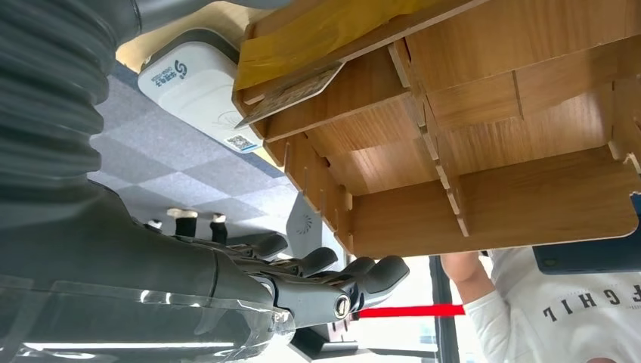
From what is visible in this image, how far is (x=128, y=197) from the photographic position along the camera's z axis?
2.604 meters

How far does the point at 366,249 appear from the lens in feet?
0.914

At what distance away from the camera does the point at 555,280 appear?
2.473 ft
